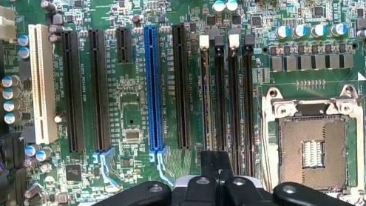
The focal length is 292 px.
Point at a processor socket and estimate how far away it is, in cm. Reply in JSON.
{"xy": [314, 148], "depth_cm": 21.6}
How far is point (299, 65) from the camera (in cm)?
21.2
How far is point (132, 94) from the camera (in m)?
0.220
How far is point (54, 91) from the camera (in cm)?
21.9
